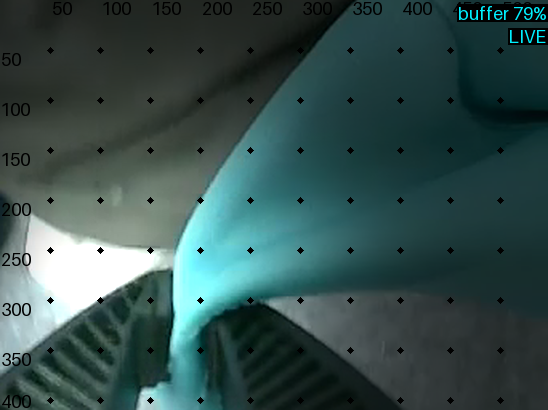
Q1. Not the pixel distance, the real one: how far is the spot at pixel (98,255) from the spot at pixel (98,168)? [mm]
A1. Approx. 29 millimetres

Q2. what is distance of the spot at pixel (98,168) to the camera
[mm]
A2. Approx. 198 millimetres

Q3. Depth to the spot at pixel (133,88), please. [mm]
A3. Approx. 179 millimetres

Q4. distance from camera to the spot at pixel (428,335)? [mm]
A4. Approx. 203 millimetres

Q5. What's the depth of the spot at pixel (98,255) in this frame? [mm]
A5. Approx. 213 millimetres

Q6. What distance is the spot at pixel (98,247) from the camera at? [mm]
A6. Approx. 212 millimetres

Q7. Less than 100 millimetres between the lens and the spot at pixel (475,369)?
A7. No

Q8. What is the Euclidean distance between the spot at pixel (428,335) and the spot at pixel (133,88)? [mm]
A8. Approx. 103 millimetres

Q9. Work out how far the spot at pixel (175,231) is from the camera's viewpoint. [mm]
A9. Approx. 196 millimetres

